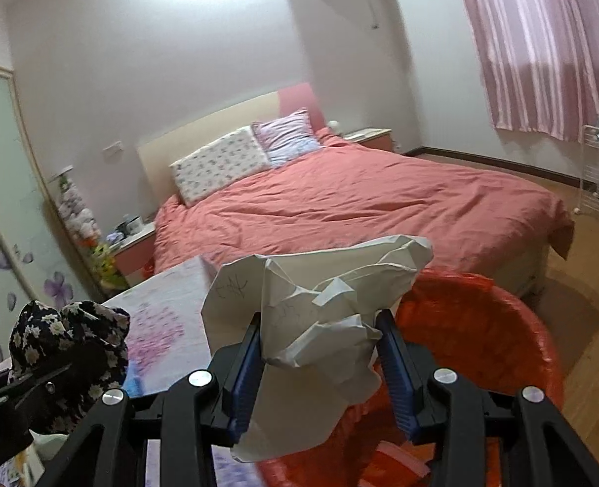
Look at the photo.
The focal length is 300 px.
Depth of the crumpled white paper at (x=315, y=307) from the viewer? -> about 10.3 centimeters
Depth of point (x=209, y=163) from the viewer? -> about 204.7 centimeters
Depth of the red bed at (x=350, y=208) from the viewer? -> about 115.6 centimeters
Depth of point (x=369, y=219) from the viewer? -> about 103.1 centimeters
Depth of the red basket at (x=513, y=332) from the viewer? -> about 22.8 centimeters
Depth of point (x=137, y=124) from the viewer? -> about 197.5 centimeters
